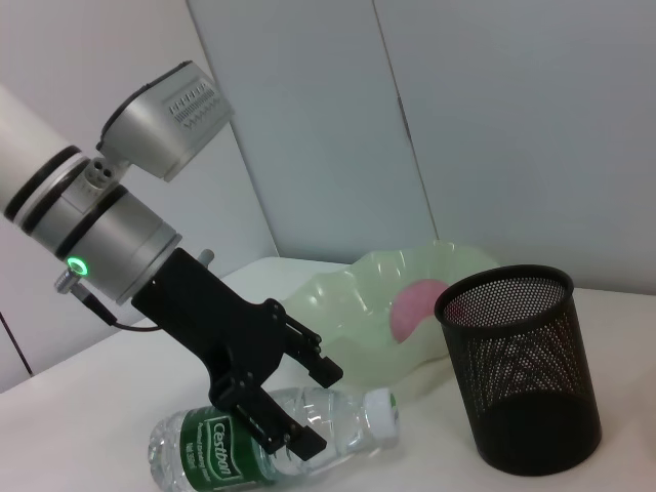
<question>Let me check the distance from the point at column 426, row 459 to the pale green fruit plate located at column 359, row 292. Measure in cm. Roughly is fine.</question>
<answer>26 cm</answer>
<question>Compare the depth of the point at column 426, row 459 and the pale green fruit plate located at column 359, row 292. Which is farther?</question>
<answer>The pale green fruit plate located at column 359, row 292</answer>
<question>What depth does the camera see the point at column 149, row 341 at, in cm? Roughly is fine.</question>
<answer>81 cm</answer>
